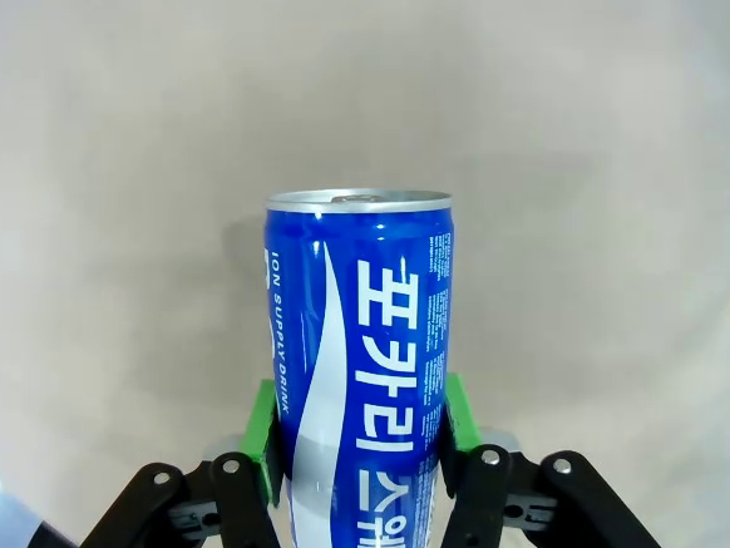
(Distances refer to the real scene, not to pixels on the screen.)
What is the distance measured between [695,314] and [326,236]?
23.9cm

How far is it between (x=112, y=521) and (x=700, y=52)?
0.314 metres

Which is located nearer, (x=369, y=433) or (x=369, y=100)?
(x=369, y=433)

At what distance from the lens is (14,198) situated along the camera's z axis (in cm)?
19.4

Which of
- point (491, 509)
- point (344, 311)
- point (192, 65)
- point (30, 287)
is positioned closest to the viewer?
point (491, 509)

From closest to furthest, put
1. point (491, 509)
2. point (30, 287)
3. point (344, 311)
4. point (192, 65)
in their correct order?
point (491, 509) → point (344, 311) → point (192, 65) → point (30, 287)

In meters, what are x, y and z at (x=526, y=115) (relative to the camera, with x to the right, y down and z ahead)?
(0.074, -0.072, 0.191)

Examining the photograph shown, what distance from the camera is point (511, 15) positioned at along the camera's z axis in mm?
178

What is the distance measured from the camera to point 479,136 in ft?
0.635

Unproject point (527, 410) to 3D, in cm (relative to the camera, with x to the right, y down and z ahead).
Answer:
(8.9, 7.5, 23.2)

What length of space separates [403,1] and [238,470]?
0.190m

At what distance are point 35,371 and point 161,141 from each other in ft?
0.536

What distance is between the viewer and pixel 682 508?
265 mm

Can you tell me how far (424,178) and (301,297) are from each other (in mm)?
110

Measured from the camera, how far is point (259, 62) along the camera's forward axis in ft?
0.598

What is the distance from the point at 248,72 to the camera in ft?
0.602

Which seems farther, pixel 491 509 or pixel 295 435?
pixel 295 435

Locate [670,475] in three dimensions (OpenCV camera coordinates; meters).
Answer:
(0.221, 0.145, 0.254)

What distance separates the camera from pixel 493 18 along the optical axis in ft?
0.586

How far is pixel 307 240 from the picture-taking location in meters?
0.104

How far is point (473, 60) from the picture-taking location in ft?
0.604

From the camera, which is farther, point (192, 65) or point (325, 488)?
point (192, 65)

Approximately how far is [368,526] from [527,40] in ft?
0.672
